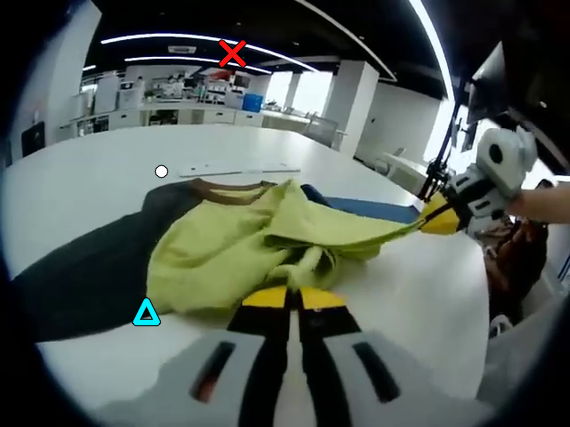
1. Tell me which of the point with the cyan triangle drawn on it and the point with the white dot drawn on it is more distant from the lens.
the point with the white dot drawn on it
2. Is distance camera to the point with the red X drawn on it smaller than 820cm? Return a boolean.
true
